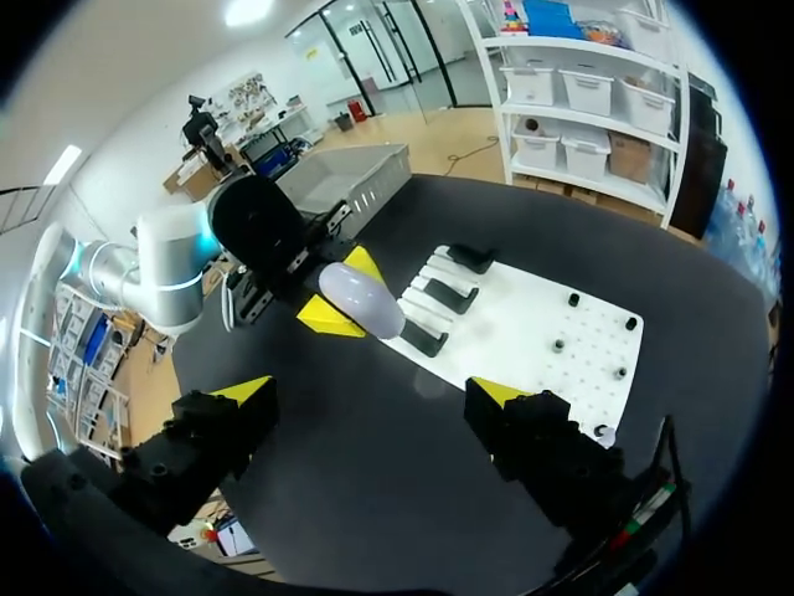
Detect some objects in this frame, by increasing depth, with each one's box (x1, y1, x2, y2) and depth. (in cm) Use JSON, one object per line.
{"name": "white pegboard", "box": [385, 247, 644, 438], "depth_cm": 24.3}
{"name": "gray plastic crate", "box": [277, 144, 412, 238], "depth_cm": 42.0}
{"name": "white storage bin", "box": [512, 118, 560, 169], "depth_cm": 118.8}
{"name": "cardboard box", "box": [164, 147, 247, 202], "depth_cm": 235.9}

